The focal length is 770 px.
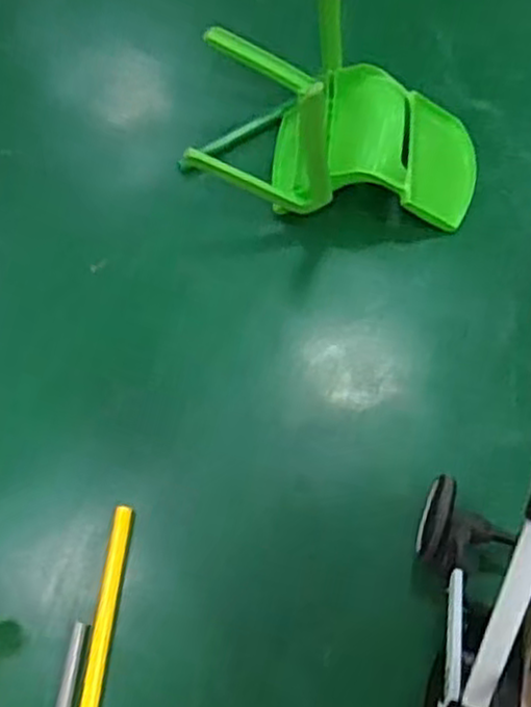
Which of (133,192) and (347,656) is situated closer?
(347,656)

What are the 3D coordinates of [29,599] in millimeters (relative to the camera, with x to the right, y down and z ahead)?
(-415, 433, 1334)

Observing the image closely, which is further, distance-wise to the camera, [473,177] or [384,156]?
[473,177]

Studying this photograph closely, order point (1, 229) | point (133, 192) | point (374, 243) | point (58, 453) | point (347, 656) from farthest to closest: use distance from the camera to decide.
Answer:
point (133, 192), point (1, 229), point (374, 243), point (58, 453), point (347, 656)

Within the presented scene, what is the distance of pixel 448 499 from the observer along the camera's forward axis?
126.4 cm

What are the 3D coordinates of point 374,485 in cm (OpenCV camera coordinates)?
(19.7, 23.8, 138.4)

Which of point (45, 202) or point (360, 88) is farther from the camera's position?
point (45, 202)

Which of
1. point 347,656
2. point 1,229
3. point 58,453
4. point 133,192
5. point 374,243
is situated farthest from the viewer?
point 133,192

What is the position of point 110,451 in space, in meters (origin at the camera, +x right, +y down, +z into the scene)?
(-0.296, 0.189, 1.470)

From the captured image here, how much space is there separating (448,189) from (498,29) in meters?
0.542

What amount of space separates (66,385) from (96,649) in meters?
0.540

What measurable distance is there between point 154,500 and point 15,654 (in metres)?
0.353

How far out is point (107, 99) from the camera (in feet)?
7.365

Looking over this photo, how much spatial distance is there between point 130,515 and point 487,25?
146.0 centimetres

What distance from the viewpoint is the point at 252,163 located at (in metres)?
1.794

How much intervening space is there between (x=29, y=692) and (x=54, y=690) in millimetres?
42

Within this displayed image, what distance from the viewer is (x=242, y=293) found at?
1.601 metres

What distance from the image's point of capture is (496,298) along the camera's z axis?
60.94 inches

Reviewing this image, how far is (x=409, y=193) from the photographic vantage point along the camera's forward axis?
157.0 cm

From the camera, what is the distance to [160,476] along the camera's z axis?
55.93 inches

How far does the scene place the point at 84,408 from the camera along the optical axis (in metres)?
1.542

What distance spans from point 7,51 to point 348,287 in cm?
128.2

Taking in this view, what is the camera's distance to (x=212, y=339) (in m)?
1.574
